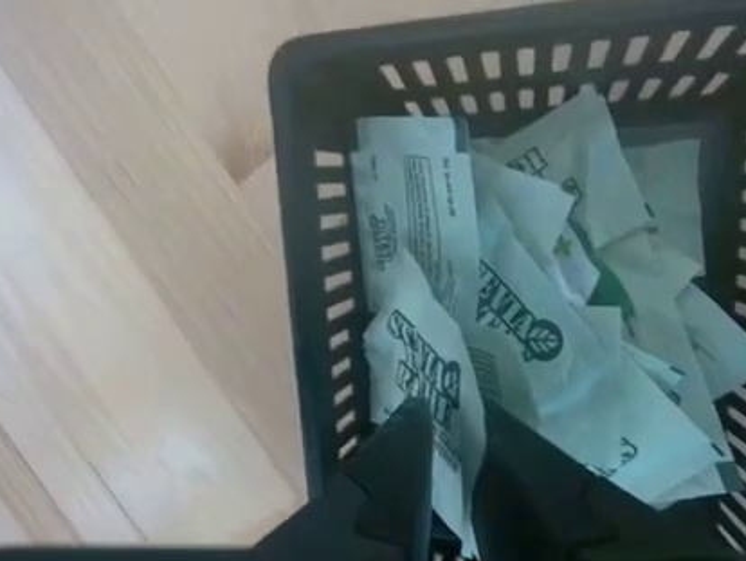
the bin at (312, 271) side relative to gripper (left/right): Left
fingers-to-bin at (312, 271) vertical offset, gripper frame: Up: 2.1 cm
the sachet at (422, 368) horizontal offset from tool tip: Left: 0.3 cm
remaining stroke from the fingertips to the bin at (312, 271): 2.8 cm
